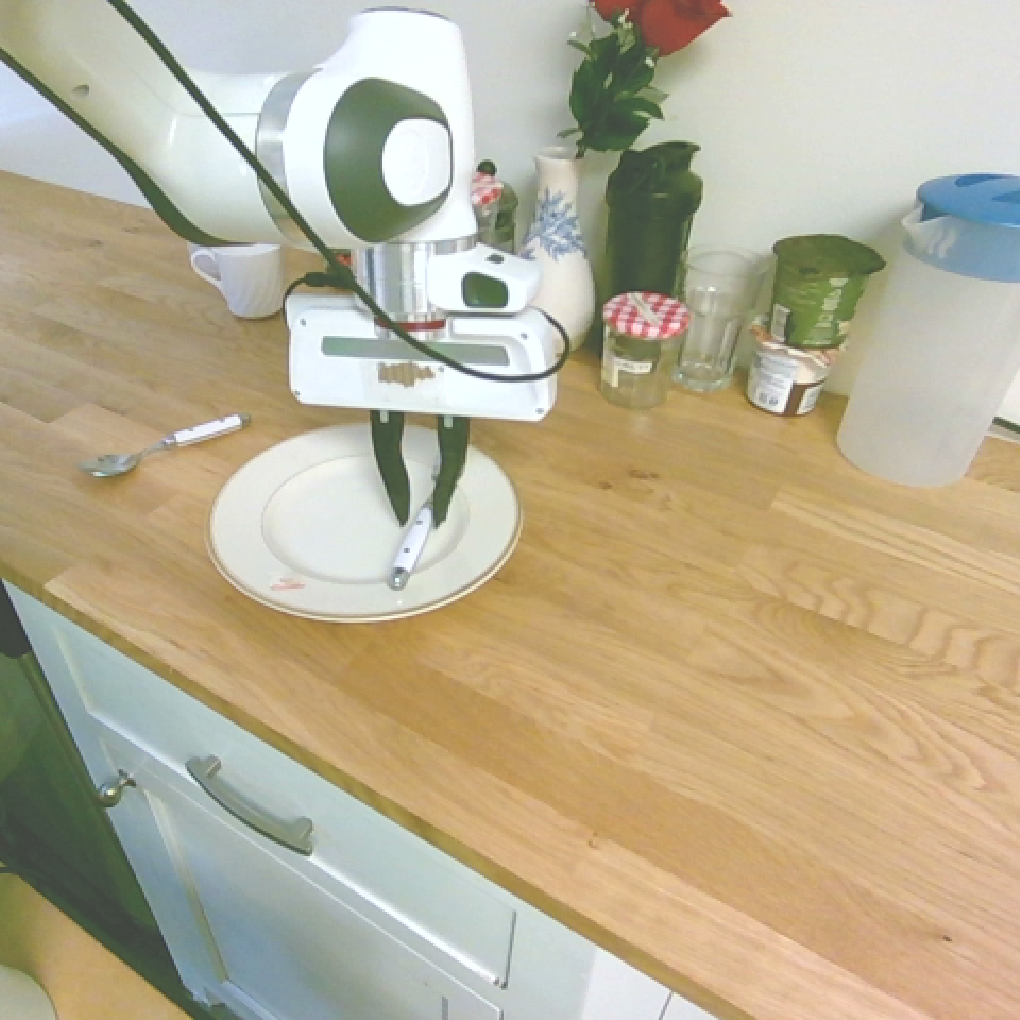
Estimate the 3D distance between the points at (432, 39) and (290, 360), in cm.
23.7
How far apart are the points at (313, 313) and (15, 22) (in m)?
0.276
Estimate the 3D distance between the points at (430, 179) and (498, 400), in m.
0.164
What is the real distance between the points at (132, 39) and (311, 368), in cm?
24.3
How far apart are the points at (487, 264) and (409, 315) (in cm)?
6.2
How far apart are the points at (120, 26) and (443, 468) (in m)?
0.340
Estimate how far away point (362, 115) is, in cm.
42.9
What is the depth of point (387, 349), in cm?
59.8
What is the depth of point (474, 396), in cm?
59.0
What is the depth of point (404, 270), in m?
0.541
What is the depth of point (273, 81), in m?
0.455
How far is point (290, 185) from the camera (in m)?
0.446
